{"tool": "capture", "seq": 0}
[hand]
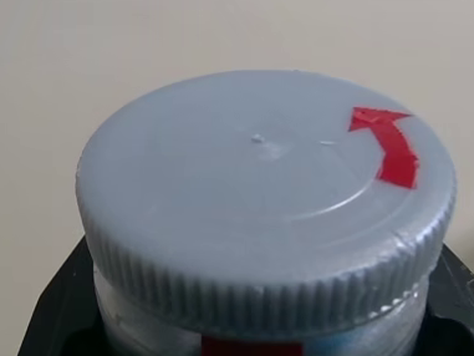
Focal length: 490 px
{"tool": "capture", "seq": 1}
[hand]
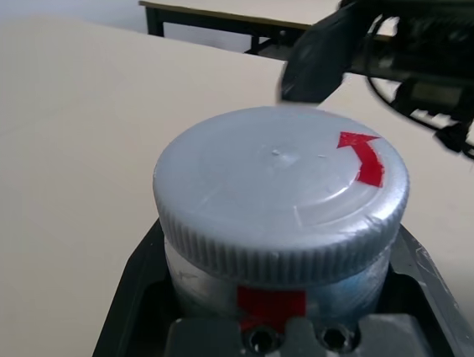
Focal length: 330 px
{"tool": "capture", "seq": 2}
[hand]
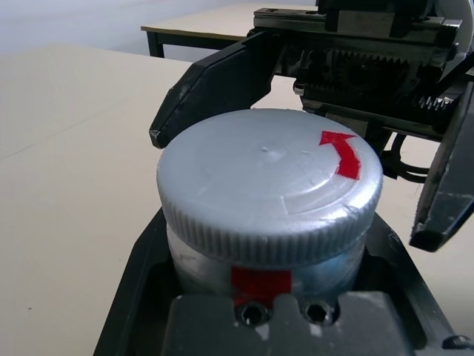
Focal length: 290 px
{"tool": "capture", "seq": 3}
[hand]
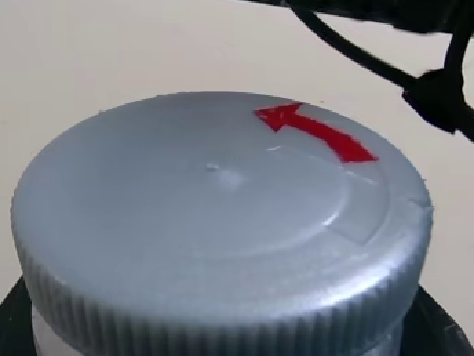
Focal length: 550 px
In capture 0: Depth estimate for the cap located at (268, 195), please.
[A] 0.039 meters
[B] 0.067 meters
B

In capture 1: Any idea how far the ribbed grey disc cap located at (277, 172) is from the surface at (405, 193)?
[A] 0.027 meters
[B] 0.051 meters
A

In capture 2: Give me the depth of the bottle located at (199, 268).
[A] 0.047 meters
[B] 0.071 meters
B

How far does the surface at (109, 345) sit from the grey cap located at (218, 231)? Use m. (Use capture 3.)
0.020 meters.

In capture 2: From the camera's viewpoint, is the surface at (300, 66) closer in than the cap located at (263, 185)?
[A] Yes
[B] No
B

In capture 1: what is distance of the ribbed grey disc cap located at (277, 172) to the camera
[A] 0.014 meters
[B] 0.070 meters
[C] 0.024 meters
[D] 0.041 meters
B

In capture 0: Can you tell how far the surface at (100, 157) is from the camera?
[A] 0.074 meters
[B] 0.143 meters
A

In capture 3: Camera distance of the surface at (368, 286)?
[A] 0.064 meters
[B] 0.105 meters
A

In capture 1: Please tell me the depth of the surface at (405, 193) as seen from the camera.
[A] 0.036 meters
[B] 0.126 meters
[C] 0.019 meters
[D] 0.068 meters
D

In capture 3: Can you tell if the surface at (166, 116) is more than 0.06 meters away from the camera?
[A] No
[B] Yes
B

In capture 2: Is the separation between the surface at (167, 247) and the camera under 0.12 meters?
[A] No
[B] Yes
B

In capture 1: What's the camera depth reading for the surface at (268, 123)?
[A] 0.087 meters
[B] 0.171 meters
A

